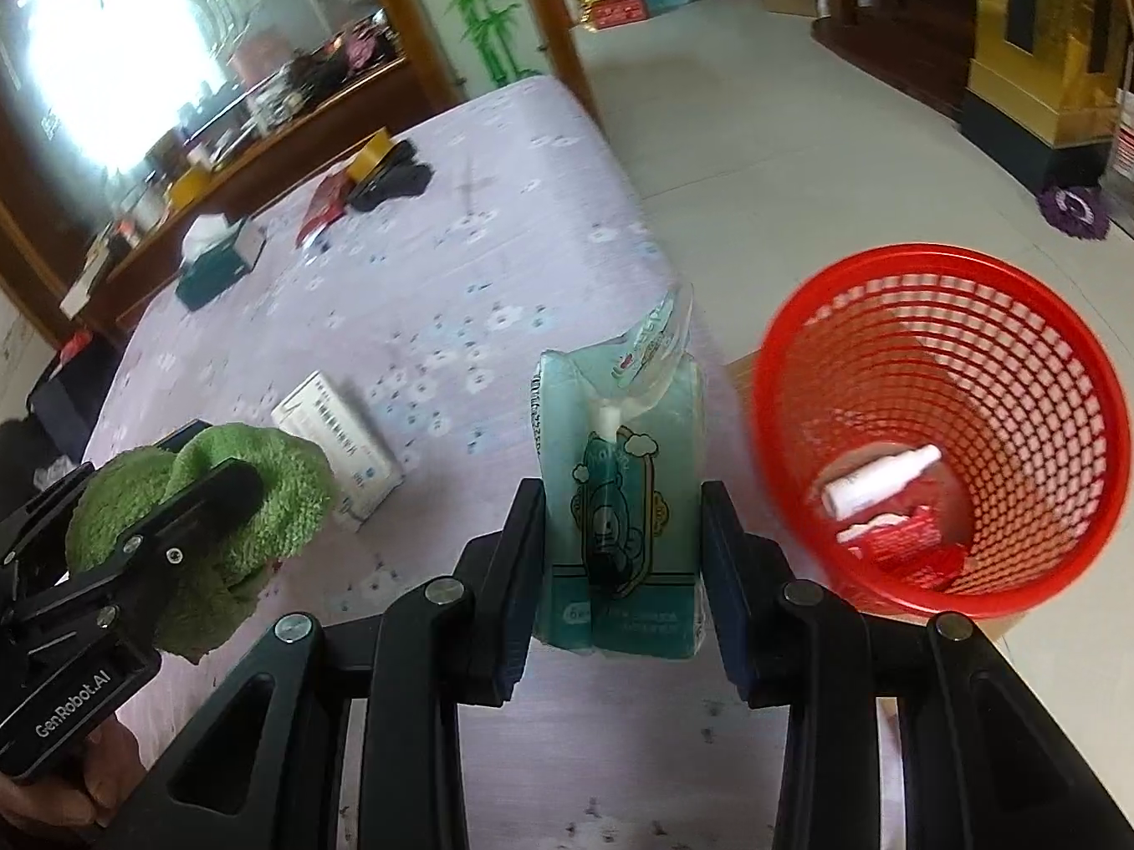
The width across the teal tissue pack at (x=615, y=410) works out to 3.4 cm.
From the lens, the white box at (x=314, y=414) is about 30.4 cm away.
